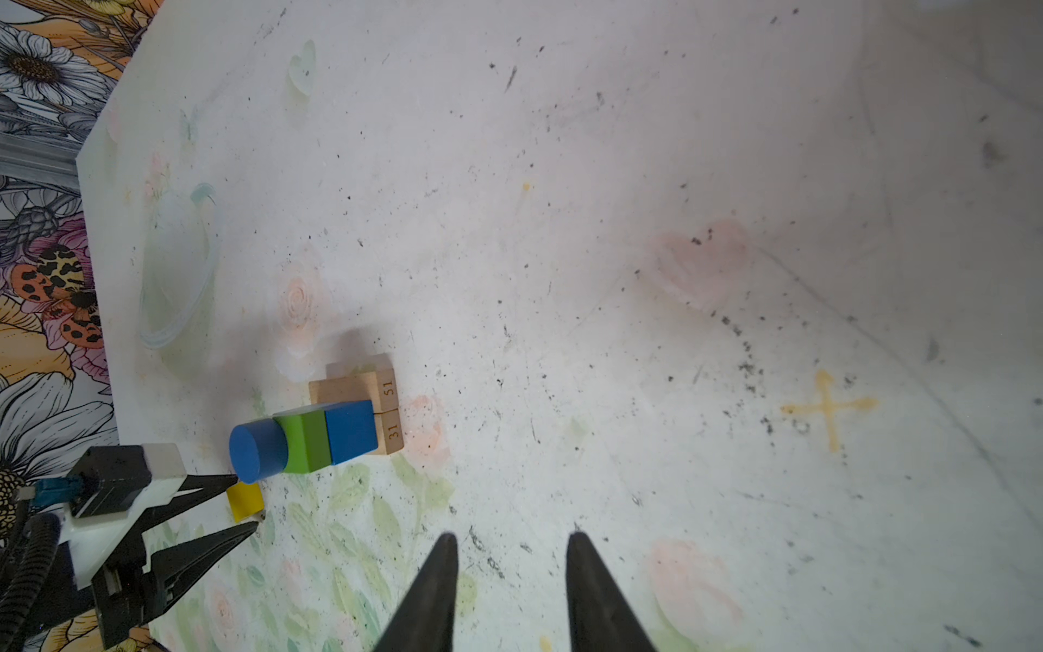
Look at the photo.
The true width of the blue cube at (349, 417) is 2.7 cm.
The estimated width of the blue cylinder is 3.1 cm.
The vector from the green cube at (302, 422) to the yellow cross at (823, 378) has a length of 23.3 cm.
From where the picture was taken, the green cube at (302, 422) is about 19.5 cm away.
